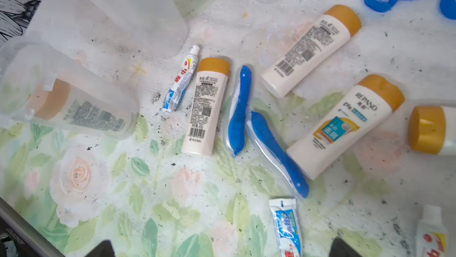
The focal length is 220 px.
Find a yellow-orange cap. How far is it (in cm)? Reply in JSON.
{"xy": [341, 12], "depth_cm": 24.2}
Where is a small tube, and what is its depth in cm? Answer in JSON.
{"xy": [213, 68], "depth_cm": 27.2}
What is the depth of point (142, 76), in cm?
33.0
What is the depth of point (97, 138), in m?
0.330
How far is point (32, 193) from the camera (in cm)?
34.3
